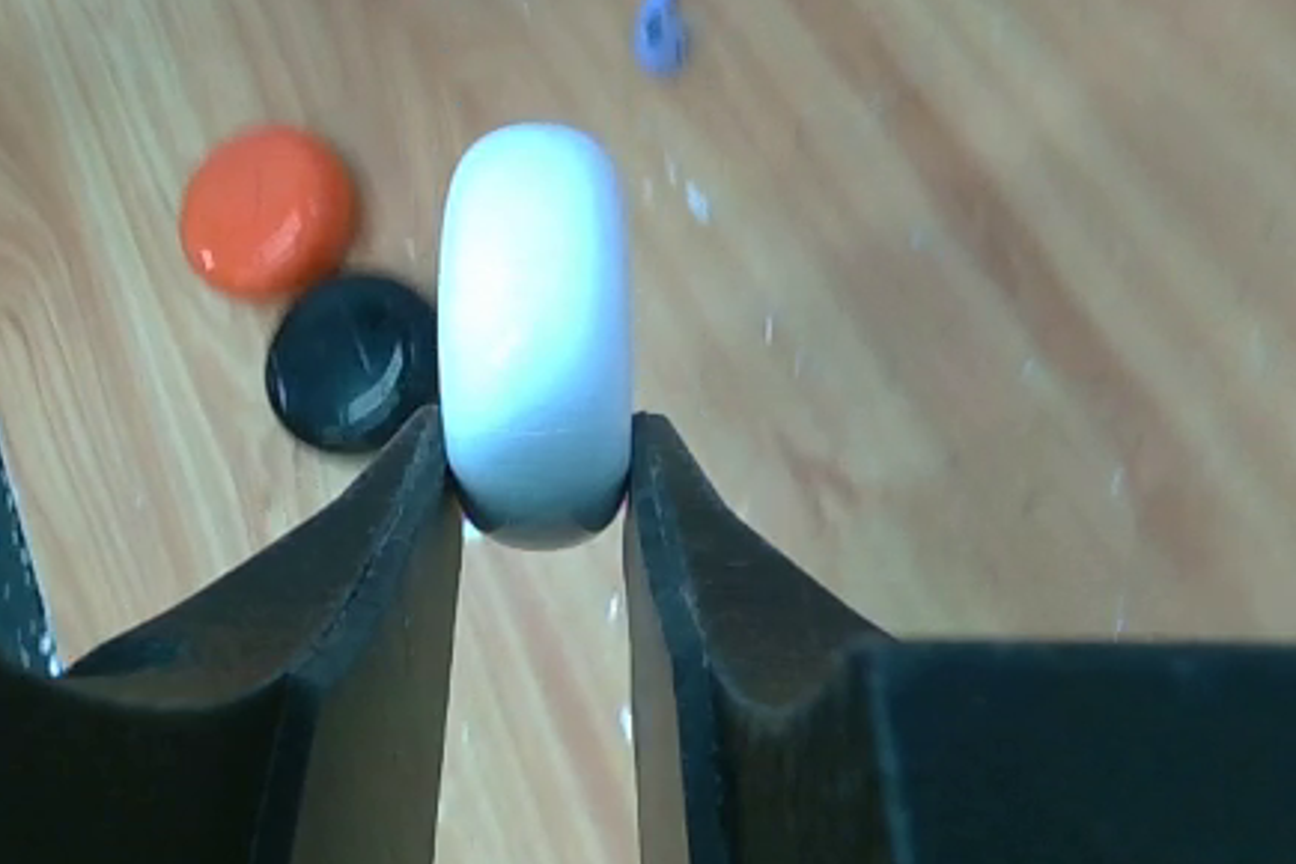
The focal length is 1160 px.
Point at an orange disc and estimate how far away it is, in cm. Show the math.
Location: (269, 207)
Opposite edges: (185, 253), (348, 172)
Size in the image = √((348 - 185)² + (253 - 172)²) = 182 px
Actual size ≈ 4.9 cm
Distance = focal length × actual size / size in the image = 1160 × 4.9 / 182 = 31.2 cm
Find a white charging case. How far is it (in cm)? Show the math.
Location: (534, 251)
Opposite edges: (534, 123), (534, 546)
Size in the image = 546 - 123 = 423 px
Actual size ≈ 4.7 cm
Distance = focal length × actual size / size in the image = 1160 × 4.7 / 423 = 12.9 cm
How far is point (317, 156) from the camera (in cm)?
31.0
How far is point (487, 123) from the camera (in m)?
0.316
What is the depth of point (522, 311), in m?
0.121
